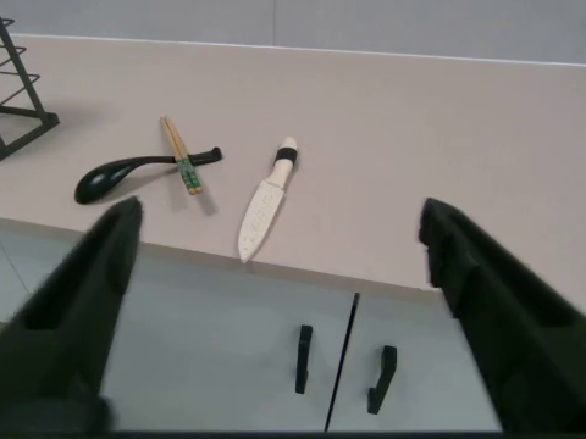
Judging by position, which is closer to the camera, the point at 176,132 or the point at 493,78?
the point at 176,132

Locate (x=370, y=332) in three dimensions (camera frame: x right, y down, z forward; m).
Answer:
(0.068, 0.102, 0.365)

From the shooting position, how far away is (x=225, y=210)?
1.250ft

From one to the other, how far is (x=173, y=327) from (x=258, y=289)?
13.3 cm

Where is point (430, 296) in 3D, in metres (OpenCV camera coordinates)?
(0.106, 0.061, 0.322)

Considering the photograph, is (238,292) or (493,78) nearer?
(238,292)

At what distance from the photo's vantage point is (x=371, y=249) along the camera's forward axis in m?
0.352

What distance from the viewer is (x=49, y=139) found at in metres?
0.475

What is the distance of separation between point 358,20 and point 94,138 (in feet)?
1.798

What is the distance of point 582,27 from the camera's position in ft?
2.412

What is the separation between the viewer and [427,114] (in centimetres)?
56.5

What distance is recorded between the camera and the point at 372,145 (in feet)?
1.606

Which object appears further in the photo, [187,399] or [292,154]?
[187,399]

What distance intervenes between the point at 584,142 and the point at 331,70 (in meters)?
0.374

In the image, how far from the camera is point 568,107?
60.5cm

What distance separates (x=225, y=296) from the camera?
0.368 meters

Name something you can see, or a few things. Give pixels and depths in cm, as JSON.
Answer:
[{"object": "white knife", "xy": [266, 210], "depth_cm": 37.6}, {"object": "black spoon", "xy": [115, 179], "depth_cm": 38.0}]

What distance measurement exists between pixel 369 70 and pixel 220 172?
15.57 inches
